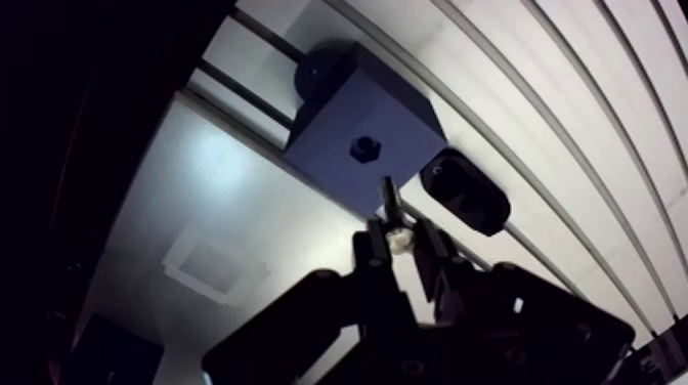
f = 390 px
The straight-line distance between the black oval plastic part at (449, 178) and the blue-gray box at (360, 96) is 0.131 meters.
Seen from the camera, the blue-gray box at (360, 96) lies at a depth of 0.222 meters.
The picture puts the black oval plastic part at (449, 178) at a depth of 0.315 meters.
